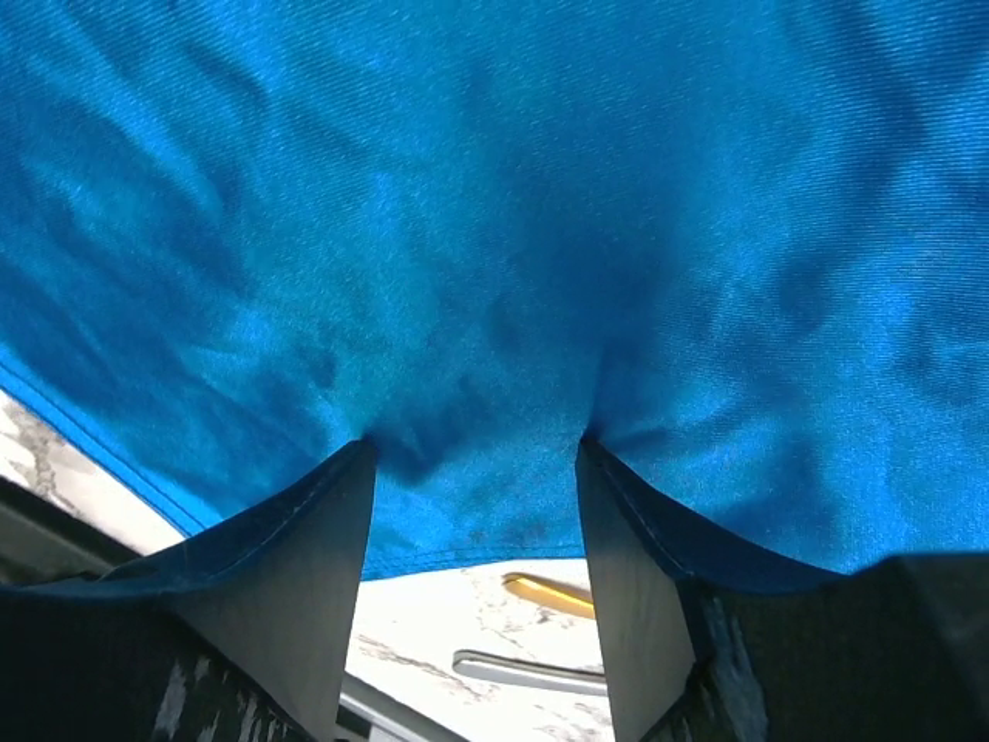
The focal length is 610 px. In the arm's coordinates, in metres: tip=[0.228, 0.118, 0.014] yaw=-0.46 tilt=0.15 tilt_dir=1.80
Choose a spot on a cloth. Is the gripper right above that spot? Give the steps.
Cloth: pixel (472, 232)
Spot straight below the gripper: (475, 445)
Offset right in the picture ≈ 0.001 m
Offset up in the picture ≈ 0.061 m
Picture right, in the arm's axes = (cos(yaw), sin(yaw)) = (cos(-0.46), sin(-0.46)) = (0.896, -0.444)
Picture up, in the arm's axes = (-sin(yaw), cos(yaw)) = (0.444, 0.896)
Move = offset right × picture right + offset up × picture up = 0.001 × (0.896, -0.444) + 0.061 × (0.444, 0.896) = (0.028, 0.054) m
New position = tip + move = (0.228, 0.118) + (0.028, 0.054) = (0.256, 0.172) m
Distance to move = √(0.028² + 0.054²) = 0.061 m
Lined up (within 0.02 m)? 0.061 ≥ 0.02, so no
